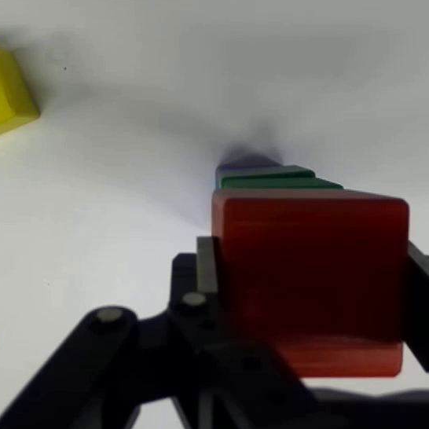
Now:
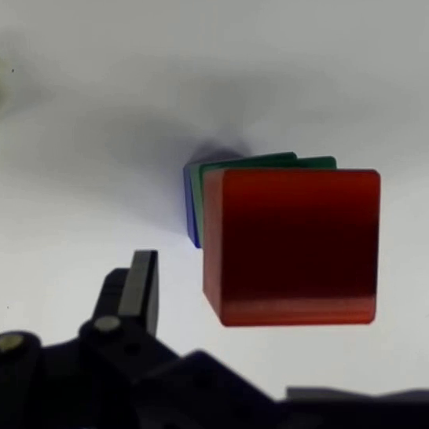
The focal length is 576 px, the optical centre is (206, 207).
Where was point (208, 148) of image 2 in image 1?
[241, 152]
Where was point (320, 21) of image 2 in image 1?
[358, 35]
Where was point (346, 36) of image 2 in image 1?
[384, 50]
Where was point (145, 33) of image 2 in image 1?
[188, 39]
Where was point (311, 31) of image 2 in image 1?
[349, 44]
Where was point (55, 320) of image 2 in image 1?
[89, 299]
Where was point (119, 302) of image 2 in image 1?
on the gripper
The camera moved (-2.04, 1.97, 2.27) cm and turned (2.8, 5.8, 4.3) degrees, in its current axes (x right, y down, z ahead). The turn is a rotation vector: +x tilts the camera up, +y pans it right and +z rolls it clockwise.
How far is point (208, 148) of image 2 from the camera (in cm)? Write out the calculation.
Match in image 1: (241, 152)
Lens distortion: small
Corrected for the turn = (241, 152) rotated by (-2.8, -5.8, -4.3) degrees = (180, 180)
Disparity in y = 180 − 148 = 32 px
Pixels from centre = 180 − 207 = -27 px
Depth = (focal length × move down − pixels from centre × move ahead) / disparity = (576 × 1.97 − (-27) × 2.27) / 32 = (1134.72 − (-61.29)) / 32 = 1196.01 / 32 = 37.4 cm
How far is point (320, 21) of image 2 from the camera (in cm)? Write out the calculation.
Match in image 1: (358, 35)
Lens distortion: small
Corrected for the turn = (358, 35) rotated by (-2.8, -5.8, -4.3) degrees = (284, 60)
Disparity in y = 60 − 21 = 39 px
Pixels from centre = 60 − 207 = -147 px
Depth = (focal length × move down − pixels from centre × move ahead) / disparity = (576 × 1.97 − (-147) × 2.27) / 39 = (1134.72 − (-333.69)) / 39 = 1468.41 / 39 = 37.7 cm
